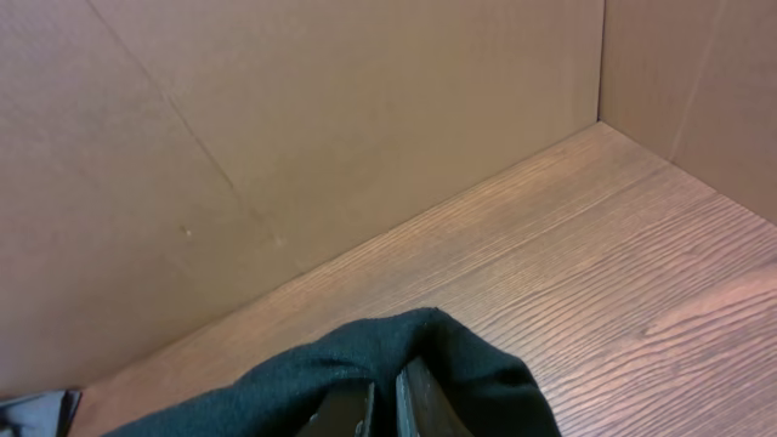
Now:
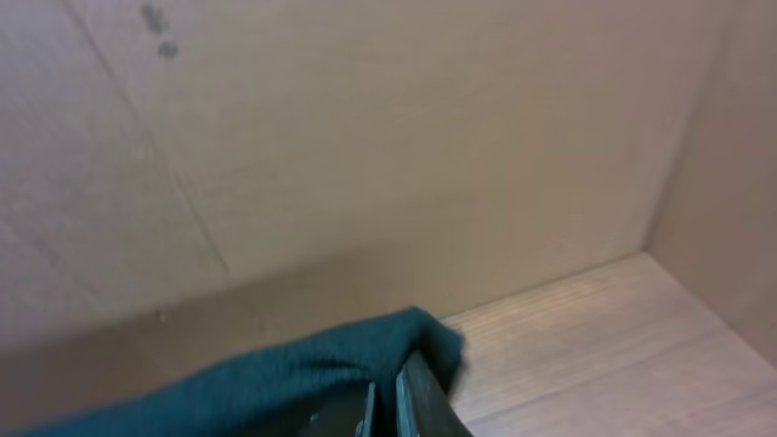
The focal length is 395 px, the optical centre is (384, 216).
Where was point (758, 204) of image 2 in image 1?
[666, 41]
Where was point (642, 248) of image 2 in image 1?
[598, 118]
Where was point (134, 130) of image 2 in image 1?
[130, 64]
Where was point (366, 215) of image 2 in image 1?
[332, 116]
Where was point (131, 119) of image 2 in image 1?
[126, 55]
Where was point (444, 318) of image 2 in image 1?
[429, 210]
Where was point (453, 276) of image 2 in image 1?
[425, 166]
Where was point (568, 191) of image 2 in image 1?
[507, 69]
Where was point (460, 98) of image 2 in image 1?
out of view
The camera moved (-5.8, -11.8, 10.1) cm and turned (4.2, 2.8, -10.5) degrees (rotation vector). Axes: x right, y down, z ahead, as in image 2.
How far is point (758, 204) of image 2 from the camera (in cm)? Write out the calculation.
In image 1: (666, 41)
Lens distortion: small
Without the rotation = (666, 41) rotated by (-4.2, -2.8, 10.5) degrees = (654, 128)
Parallax in x = 654 − 758 = -104 px
Pixels from centre = 654 − 384 = 270 px
Depth = (focal length × move right − pixels from centre × move ahead) / parallax = (395 × (-5.8) − 270 × 10.1) / (-104) = (-2291 − 2727) / (-104) = -5018 / (-104) = 48.2 cm
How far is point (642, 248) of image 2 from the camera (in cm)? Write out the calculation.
In image 1: (598, 118)
Lens distortion: small
Without the rotation = (598, 118) rotated by (-4.2, -2.8, 10.5) degrees = (582, 187)
Parallax in y = 187 − 248 = -61 px
Pixels from centre = 187 − 216 = -29 px
Depth = (focal length × move down − pixels from centre × move ahead) / parallax = (395 × (-11.8) − (-29) × 10.1) / (-61) = (-4661 − (-292.9)) / (-61) = -4368.1 / (-61) = 71.6 cm
